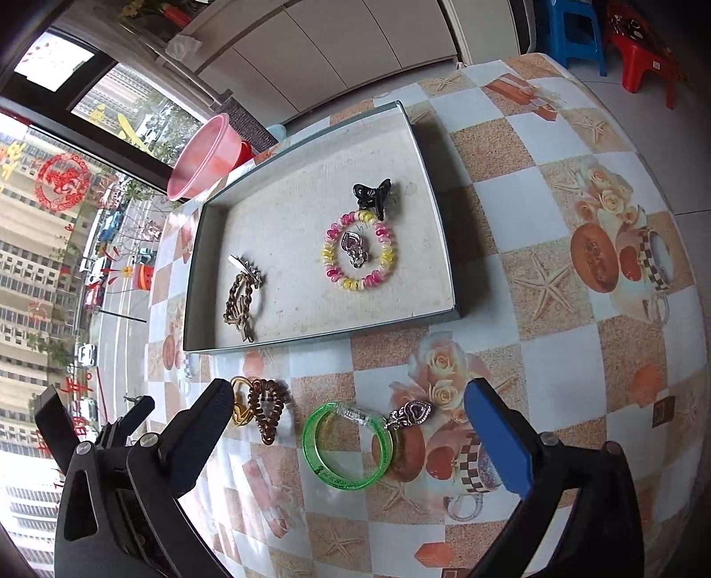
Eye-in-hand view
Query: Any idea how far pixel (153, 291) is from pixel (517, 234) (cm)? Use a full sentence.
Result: From pixel (153, 291) to pixel (517, 234) it is 53.8 cm.
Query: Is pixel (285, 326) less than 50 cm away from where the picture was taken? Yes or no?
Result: Yes.
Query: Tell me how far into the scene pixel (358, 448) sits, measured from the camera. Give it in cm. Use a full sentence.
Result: The distance from the camera to pixel (358, 448) is 19.5 cm.
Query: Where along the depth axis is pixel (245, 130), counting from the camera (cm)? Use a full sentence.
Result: Pixel (245, 130) is at a depth of 105.4 cm.
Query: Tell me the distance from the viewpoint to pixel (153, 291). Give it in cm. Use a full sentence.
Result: Pixel (153, 291) lies at roughly 40.7 cm from the camera.
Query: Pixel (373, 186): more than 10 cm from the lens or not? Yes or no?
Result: Yes.
